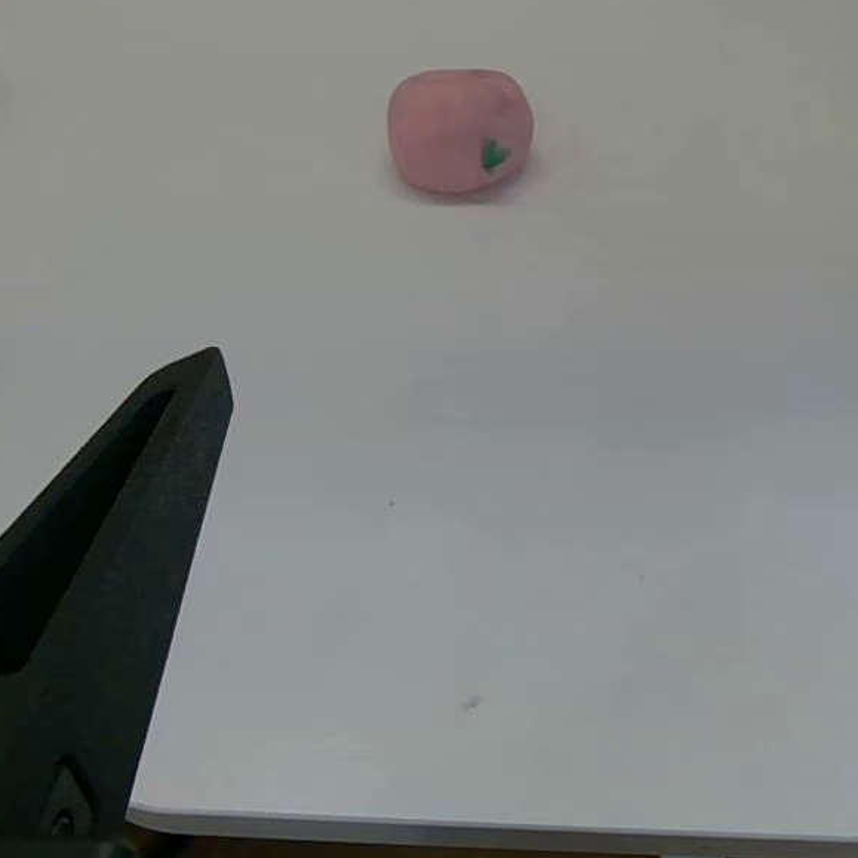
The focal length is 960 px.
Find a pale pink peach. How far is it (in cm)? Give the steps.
Position in the image: (460, 107)
Endpoints: (388, 132), (532, 132)
Apparent size = 532 - 388 = 144 px
Physical size ≈ 6.2 cm
Distance from the camera = focal length × physical size / apparent size = 960 × 6.2 / 144 = 41.3 cm
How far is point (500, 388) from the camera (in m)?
0.344
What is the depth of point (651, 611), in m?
0.282
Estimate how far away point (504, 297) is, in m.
0.379
